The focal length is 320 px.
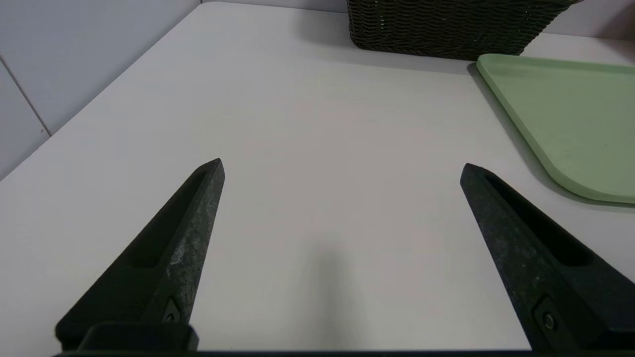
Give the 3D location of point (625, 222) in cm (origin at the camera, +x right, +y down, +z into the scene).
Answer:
(23.3, 3.2, 23.9)

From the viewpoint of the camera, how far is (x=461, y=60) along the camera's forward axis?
0.44m

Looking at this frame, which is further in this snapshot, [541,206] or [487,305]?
[541,206]

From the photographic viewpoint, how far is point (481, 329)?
0.574 feet

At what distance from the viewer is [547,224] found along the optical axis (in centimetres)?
8.6

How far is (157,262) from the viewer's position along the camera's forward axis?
7.4 cm

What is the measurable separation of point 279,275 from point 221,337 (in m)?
0.05

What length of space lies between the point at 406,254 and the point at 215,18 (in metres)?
0.47

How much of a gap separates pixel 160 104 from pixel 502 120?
352 millimetres

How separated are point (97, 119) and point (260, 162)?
0.17 metres

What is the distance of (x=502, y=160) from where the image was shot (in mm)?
285

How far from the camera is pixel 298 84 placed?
1.182 ft

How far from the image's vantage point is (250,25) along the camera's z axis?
48.7cm

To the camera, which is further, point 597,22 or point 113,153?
point 597,22

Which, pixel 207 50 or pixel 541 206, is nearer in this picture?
pixel 541 206

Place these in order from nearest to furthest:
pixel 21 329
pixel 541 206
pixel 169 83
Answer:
pixel 21 329
pixel 541 206
pixel 169 83

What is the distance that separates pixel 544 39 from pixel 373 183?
0.50 m

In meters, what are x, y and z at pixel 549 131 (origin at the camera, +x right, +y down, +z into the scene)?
(0.235, -0.050, 0.320)

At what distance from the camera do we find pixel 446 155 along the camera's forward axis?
11.24 inches

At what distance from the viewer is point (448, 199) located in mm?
246

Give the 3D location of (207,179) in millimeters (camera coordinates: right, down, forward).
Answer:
(-36, 0, 105)

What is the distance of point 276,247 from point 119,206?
0.12m

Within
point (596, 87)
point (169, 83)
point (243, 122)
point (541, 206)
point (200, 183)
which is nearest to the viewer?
point (200, 183)
